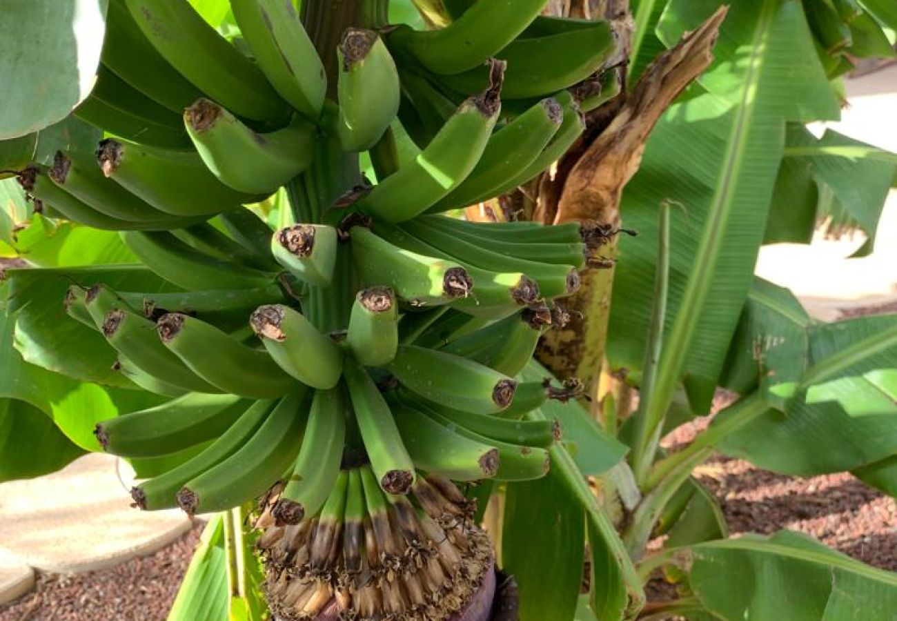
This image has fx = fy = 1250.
The straight-line distance between the green banana leaf @ x=65, y=330 and the green banana @ x=544, y=63 is 1.8ft.
Comparing how far the green stem @ x=652, y=359 and the green banana leaf @ x=65, y=330 are from the camera, the farther is the green stem.
